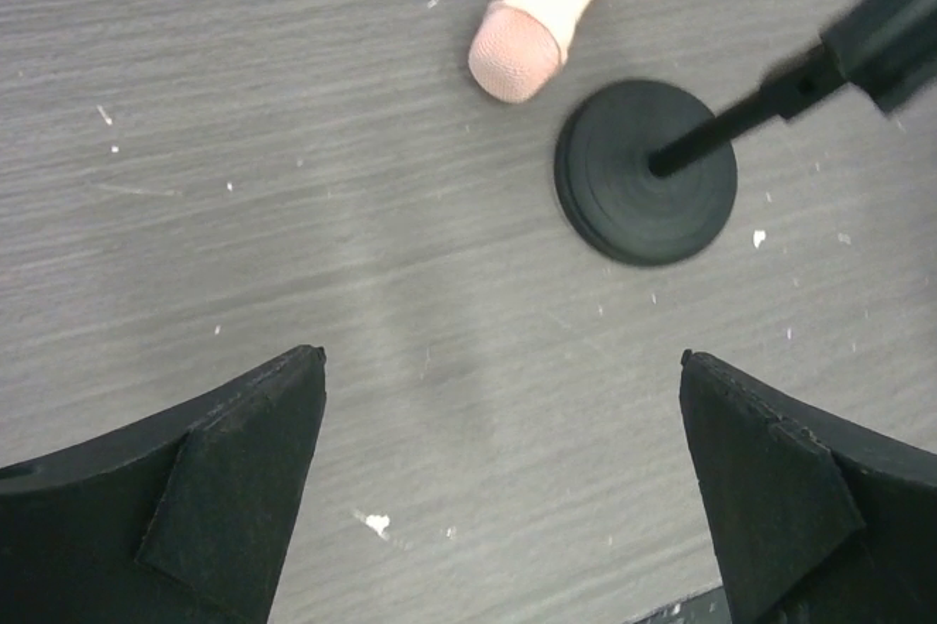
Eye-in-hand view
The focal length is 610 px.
what's the side-to-side gap from the fingers to the black round-based stand at x=646, y=215
Use a full sentence.
For the fingers to line up with the black round-based stand at x=646, y=215, the hand should shift 7.9 cm to the right.
Do I correct left or right to get aligned with the peach microphone? Use a full sentence.
To reach the peach microphone, the hand has to go right.
What forward distance along the approach axis separates the fingertips from the peach microphone? Use a full sentence.
In the pointing direction, the distance still to close between the jaws and the peach microphone is 21.4 cm.
